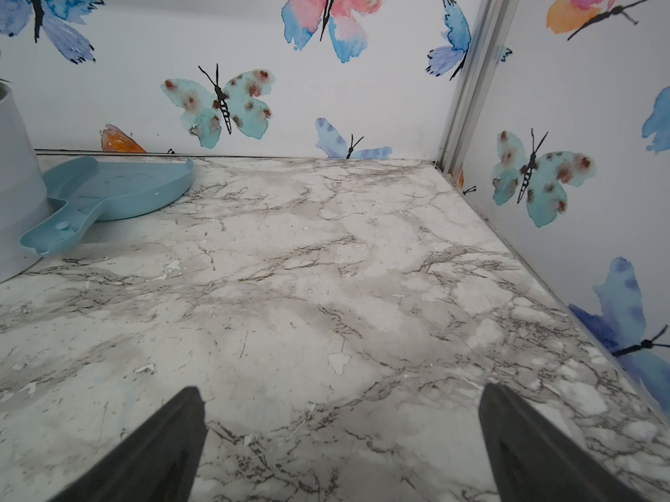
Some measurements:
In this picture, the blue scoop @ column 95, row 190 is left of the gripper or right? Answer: left
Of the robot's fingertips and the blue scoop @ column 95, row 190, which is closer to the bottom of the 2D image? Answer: the robot's fingertips
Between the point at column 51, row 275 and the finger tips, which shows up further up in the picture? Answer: the point at column 51, row 275
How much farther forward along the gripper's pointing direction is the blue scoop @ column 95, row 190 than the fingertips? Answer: 0.251m
